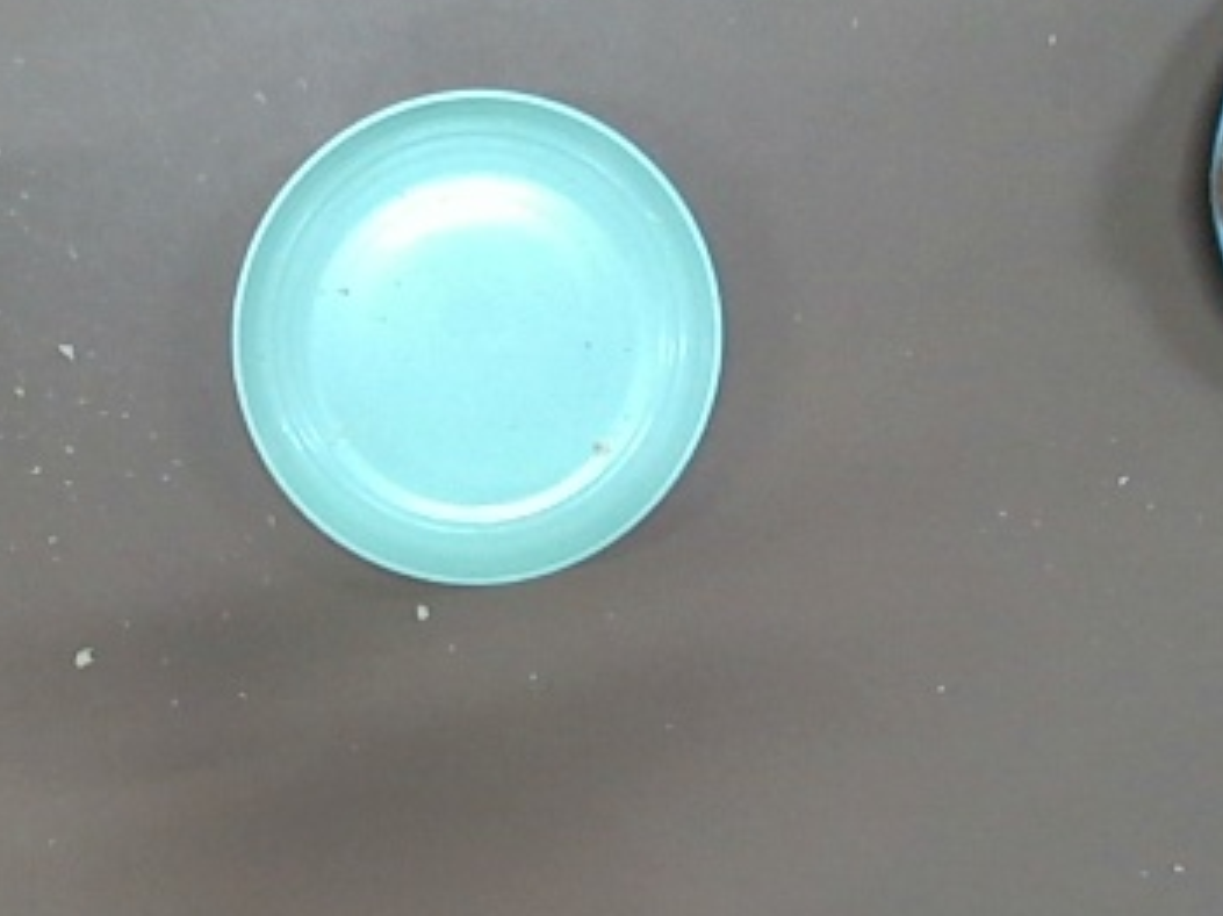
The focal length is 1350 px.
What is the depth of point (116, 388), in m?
0.57
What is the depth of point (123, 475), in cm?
57.8
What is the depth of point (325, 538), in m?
0.59
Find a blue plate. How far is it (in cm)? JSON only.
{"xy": [479, 318], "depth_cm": 56.1}
